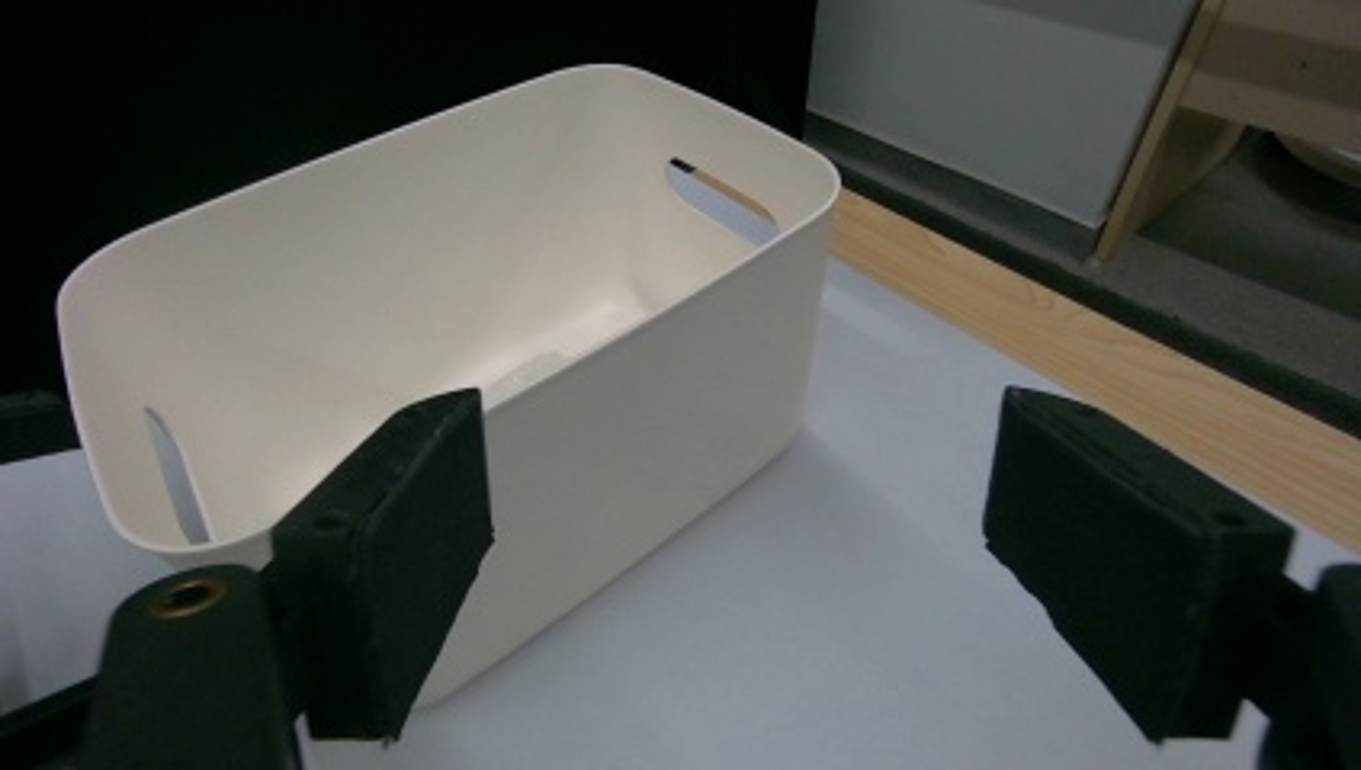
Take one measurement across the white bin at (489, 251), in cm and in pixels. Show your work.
Real span: about 22.4 cm
Opposite edges: (389, 135), (574, 604)
Span in the image = sqrt((574 - 389)^2 + (604 - 135)^2) = 504 px
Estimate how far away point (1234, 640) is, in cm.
6.6
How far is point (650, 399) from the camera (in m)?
0.243
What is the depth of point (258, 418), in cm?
33.2
